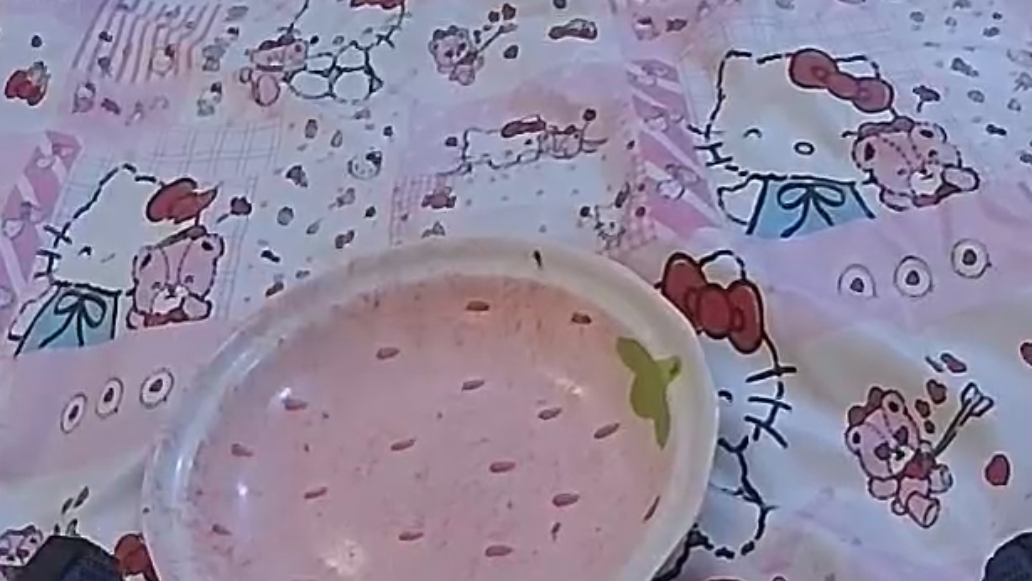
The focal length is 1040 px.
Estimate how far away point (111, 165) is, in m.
0.52
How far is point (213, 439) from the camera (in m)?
0.37
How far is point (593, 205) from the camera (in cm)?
44.0
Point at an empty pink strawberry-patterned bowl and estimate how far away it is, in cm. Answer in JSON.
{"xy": [432, 460], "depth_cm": 36.4}
